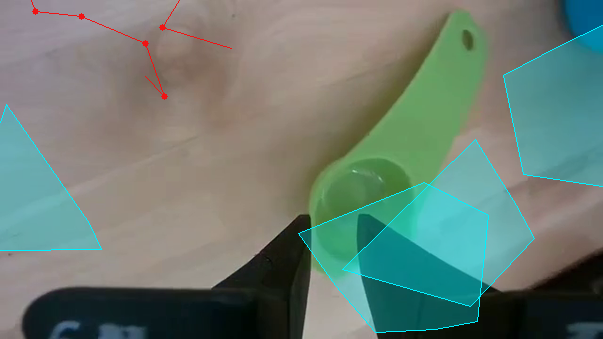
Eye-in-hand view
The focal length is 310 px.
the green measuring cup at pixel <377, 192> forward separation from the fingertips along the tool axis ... 44 millimeters
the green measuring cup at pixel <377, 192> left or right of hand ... Right
